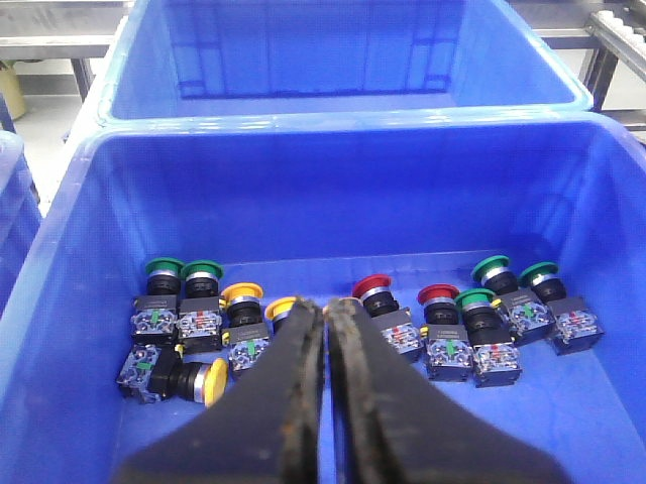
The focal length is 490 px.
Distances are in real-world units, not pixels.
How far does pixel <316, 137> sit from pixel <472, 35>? 365 mm
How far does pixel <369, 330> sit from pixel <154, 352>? 337 mm
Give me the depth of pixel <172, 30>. 650 mm
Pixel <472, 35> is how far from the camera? 648 mm
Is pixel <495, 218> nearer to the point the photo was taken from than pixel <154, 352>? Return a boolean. False
